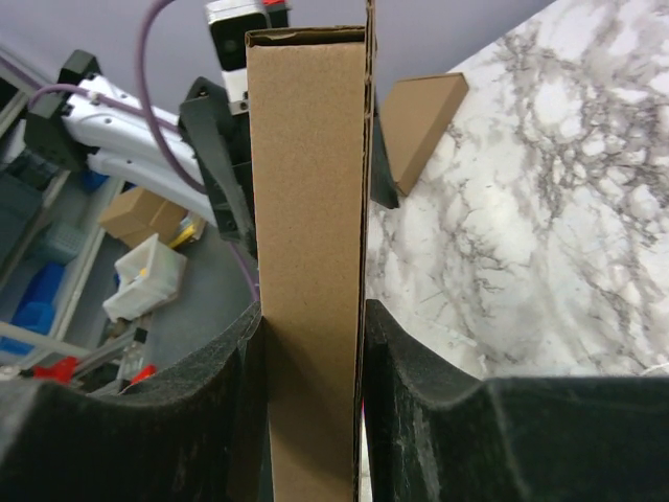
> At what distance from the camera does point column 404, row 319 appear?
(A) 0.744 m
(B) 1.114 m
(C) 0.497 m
C
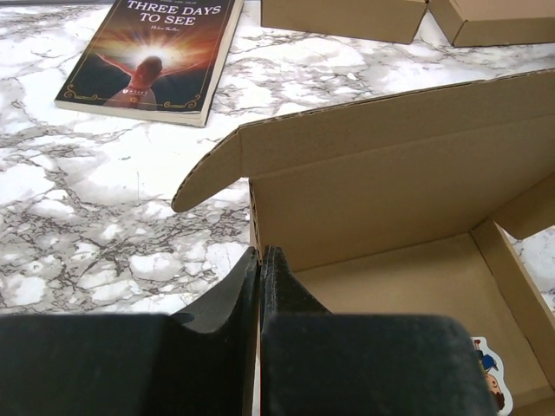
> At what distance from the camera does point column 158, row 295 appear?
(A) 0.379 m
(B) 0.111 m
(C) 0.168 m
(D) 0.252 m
D
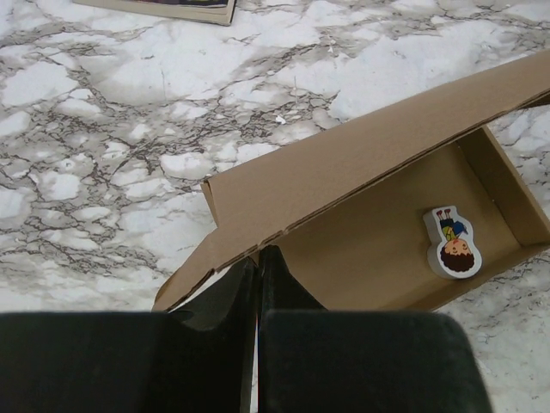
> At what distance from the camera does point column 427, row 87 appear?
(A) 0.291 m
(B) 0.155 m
A
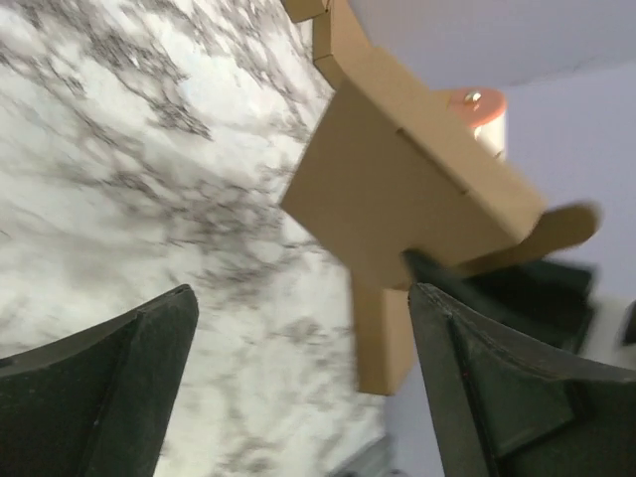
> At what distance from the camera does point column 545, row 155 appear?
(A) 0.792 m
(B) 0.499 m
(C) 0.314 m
A
